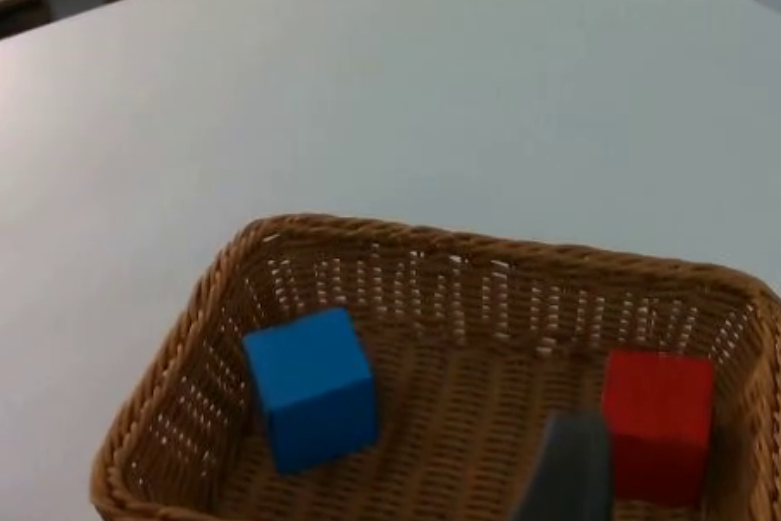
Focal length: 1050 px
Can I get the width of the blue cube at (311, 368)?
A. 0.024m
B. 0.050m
B
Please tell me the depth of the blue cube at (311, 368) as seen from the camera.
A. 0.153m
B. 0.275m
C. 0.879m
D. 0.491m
D
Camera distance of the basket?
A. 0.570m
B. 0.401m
A
